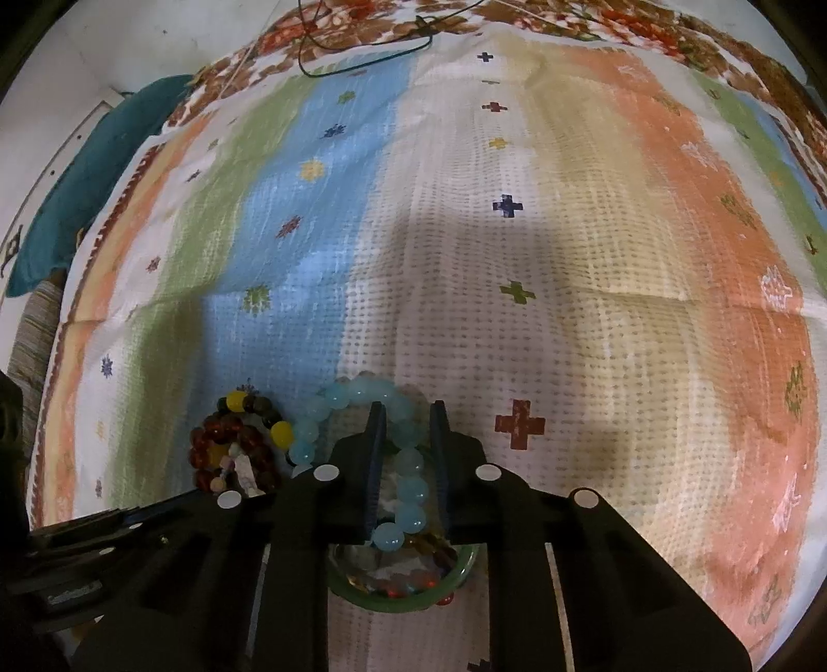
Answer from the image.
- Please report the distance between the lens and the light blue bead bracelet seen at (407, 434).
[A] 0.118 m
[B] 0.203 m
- [A]
